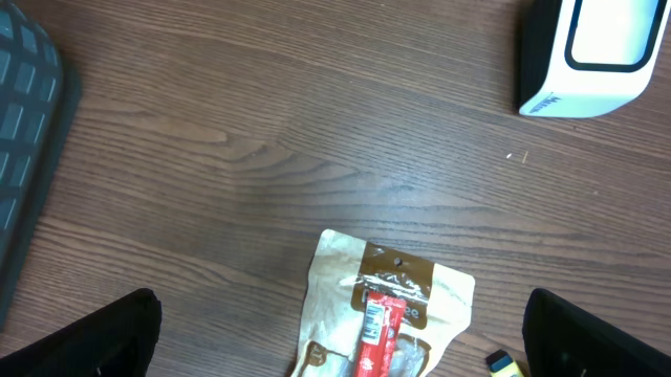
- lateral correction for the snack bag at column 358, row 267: right
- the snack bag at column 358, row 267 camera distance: 31.8 cm
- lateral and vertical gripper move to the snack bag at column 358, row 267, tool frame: 1.9 cm to the right; 13.3 cm down
